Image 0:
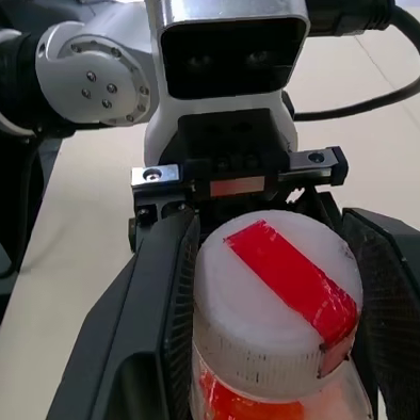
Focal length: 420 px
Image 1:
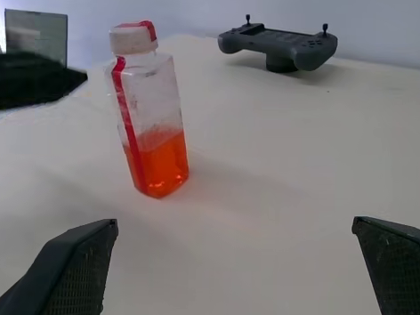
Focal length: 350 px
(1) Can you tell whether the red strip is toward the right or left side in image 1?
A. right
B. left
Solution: B
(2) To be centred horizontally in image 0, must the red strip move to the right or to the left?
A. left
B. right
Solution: A
